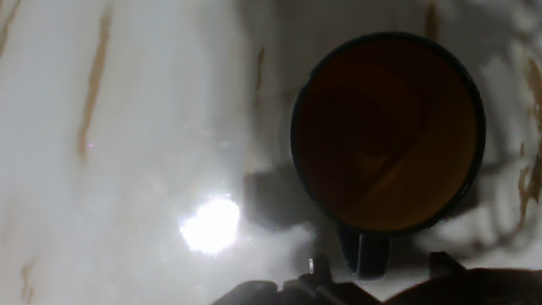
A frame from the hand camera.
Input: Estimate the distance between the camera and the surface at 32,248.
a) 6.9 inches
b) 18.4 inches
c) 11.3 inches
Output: c) 11.3 inches
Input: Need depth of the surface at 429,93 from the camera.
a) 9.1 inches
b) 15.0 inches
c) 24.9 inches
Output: a) 9.1 inches
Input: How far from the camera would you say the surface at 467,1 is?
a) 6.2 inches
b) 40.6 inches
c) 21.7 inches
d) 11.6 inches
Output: d) 11.6 inches
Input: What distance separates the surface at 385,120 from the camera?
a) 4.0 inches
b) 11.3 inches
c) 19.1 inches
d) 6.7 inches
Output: b) 11.3 inches
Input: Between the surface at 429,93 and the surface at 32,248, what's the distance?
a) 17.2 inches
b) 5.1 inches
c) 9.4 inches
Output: c) 9.4 inches
